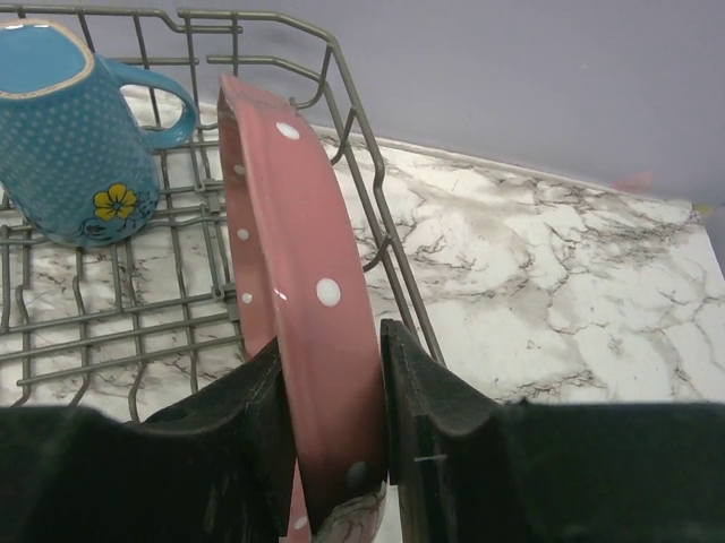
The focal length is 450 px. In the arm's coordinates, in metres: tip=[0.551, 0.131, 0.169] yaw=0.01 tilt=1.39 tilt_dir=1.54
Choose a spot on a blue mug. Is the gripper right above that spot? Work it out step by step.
Blue mug: at (76, 158)
Where the gripper would land: (348, 332)
Error right in the picture ≈ -0.132 m
Error up in the picture ≈ 0.106 m
Picture right, in the arm's axes = (cos(yaw), sin(yaw)) = (cos(0.01), sin(0.01)) = (1.000, 0.010)
Picture up, in the arm's axes = (-sin(yaw), cos(yaw)) = (-0.010, 1.000)
Move = error right × picture right + error up × picture up = -0.132 × (1.000, 0.010) + 0.106 × (-0.010, 1.000) = (-0.133, 0.105) m
Target = tip + move = (0.551, 0.131) + (-0.133, 0.105) = (0.418, 0.236) m
Distance to move = √((-0.133)² + 0.105²) = 0.169 m
Lined up (within 0.02 m)? 0.169 ≥ 0.02, so no
